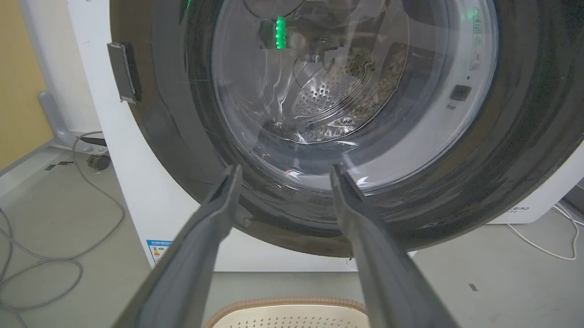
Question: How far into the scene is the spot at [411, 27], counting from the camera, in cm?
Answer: 27.9 centimeters.

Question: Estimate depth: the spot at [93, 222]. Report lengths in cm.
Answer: 61.1 centimeters.

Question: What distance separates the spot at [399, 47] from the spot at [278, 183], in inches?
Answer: 10.3 inches.

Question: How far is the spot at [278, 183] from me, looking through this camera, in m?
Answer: 0.353 meters.

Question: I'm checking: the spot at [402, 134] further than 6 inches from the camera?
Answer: Yes.

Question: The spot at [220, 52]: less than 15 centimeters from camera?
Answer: No.

